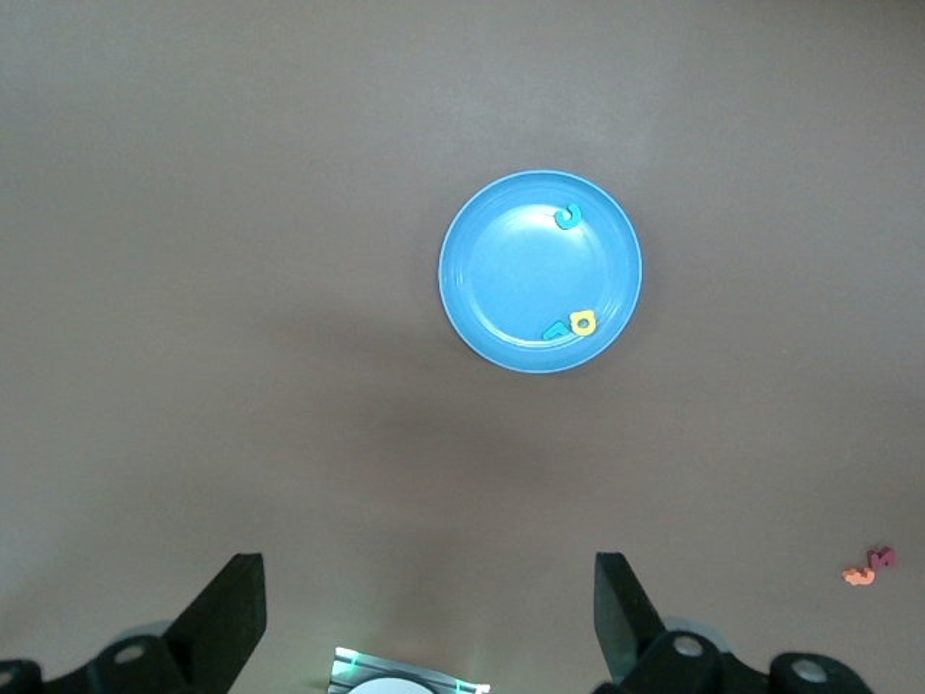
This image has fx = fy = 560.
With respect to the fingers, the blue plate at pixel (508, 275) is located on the right.
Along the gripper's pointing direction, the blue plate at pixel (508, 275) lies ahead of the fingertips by 0.413 m.
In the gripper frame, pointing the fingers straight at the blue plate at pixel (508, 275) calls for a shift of 0.051 m to the right and 0.105 m up.
